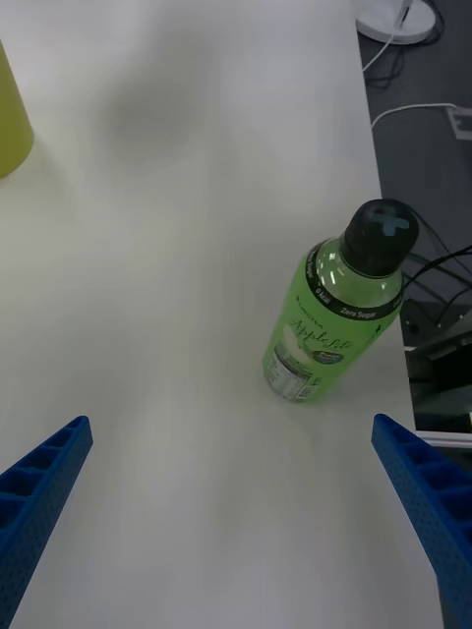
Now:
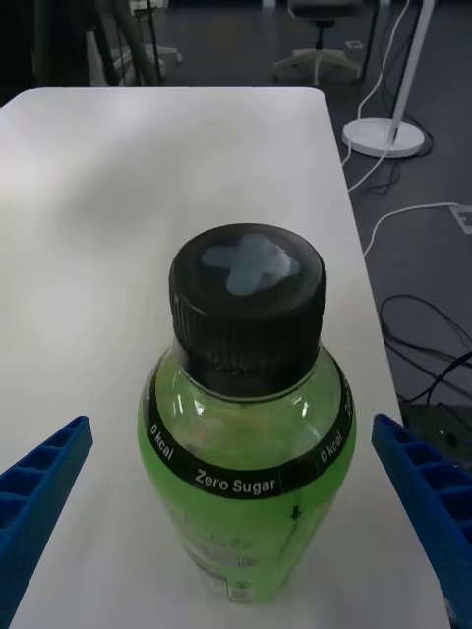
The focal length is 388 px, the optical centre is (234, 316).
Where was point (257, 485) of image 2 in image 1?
[368, 314]
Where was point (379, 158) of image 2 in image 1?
[384, 44]
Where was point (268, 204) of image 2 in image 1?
[299, 119]
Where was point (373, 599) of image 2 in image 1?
[372, 402]
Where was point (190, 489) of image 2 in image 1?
[336, 316]
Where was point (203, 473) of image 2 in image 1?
[345, 309]
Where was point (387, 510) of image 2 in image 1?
[384, 357]
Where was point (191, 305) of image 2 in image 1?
[370, 239]
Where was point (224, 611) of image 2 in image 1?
[287, 407]
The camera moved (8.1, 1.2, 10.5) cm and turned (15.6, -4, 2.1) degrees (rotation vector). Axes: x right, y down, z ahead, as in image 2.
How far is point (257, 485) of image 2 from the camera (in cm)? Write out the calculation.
In image 1: (368, 314)
Lens distortion: small
Without the rotation = (368, 314) rotated by (-15.6, 4, -2.1) degrees = (407, 418)
Disparity in x = 407 - 257 = 150 px
Pixels from centre = 407 - 234 = 173 px
Depth = (focal length × move right - pixels from centre × move ahead) / disparity = (388 × 8.1 - 173 × 10.5) / 150 = (3142.8 - 1816.5) / 150 = 1326.3 / 150 = 8.8 cm
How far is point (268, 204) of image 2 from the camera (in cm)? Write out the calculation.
In image 1: (299, 119)
Lens distortion: small
Without the rotation = (299, 119) rotated by (-15.6, 4, -2.1) degrees = (315, 234)
Disparity in x = 315 - 268 = 47 px
Pixels from centre = 315 - 234 = 81 px
Depth = (focal length × move right - pixels from centre × move ahead) / disparity = (388 × 8.1 - 81 × 10.5) / 47 = (3142.8 - 850.5) / 47 = 2292.3 / 47 = 48.8 cm
